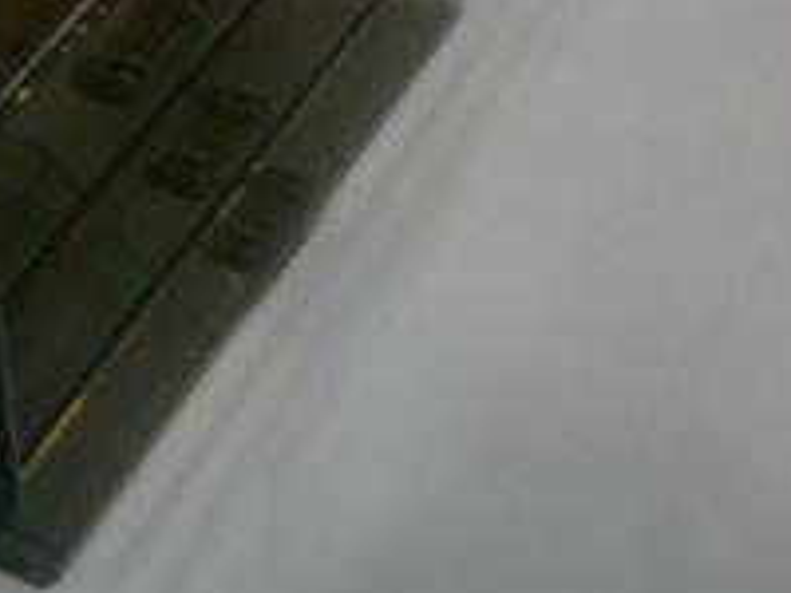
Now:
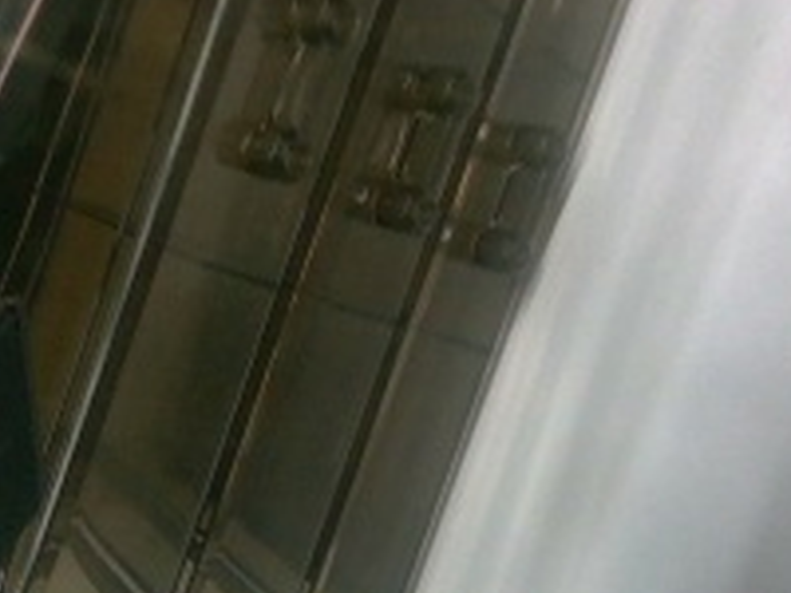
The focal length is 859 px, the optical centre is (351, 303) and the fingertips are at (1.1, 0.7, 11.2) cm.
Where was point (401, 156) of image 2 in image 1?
[202, 145]
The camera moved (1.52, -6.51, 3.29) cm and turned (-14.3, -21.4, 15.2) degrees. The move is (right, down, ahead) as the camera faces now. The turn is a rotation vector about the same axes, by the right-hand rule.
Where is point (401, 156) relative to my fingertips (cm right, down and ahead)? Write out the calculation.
Match in image 1: (202, 145)
Lens distortion: small
Without the rotation = (202, 145) rotated by (14.3, 21.4, -15.2) degrees = (456, -86)
Parallax in y = -86 − 156 = -242 px
Pixels from centre = -86 − 303 = -389 px
Depth = (focal length × move down − pixels from centre × move ahead) / parallax = (859 × (-6.51) − (-389) × 3.29) / (-242) = (-5592.09 − (-1279.81)) / (-242) = -4312.28 / (-242) = 17.8 cm
Right of the camera = (x − centre x) × depth / focal length = (401 − 351) × 17.8 / 859 = 1.0 cm
Down from the camera = (y − centre y) × depth / focal length = (156 − 303) × 17.8 / 859 = -3.0 cm
Offset = (right, down, depth) − fingertips = (1.0, -3.0, 17.8) − (1.1, 0.7, 11.2) = (-0.1, -3.7, 6.6) cm
Between the fingers? no
